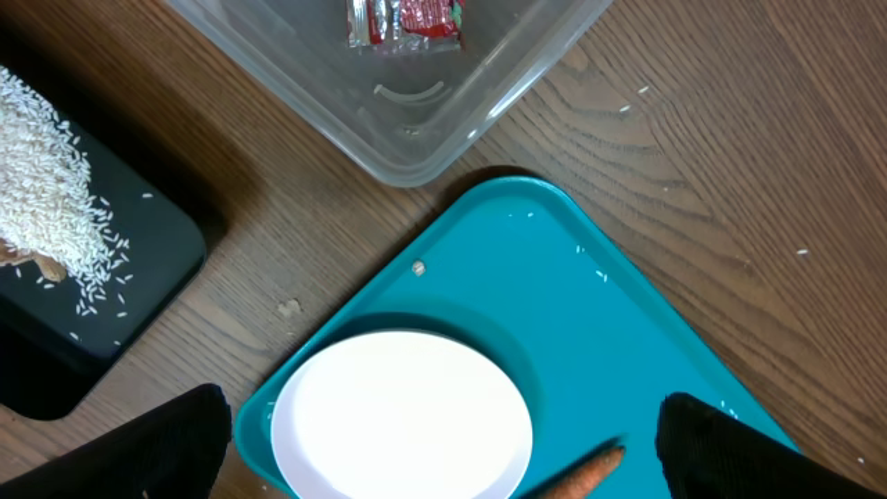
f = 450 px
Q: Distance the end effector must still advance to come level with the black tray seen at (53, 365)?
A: 17.2 centimeters
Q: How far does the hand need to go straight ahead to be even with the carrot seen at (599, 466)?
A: 16.6 centimeters
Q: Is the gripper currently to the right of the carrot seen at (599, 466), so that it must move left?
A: no
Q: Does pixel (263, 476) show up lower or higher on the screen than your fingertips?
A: lower
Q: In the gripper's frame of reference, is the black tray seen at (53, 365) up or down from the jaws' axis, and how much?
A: down: 13.6 centimeters
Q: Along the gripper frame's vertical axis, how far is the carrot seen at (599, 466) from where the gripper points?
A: down: 22.8 centimeters
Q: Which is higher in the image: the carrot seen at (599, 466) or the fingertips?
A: the fingertips
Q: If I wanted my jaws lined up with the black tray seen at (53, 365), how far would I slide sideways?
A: left: 27.2 centimeters
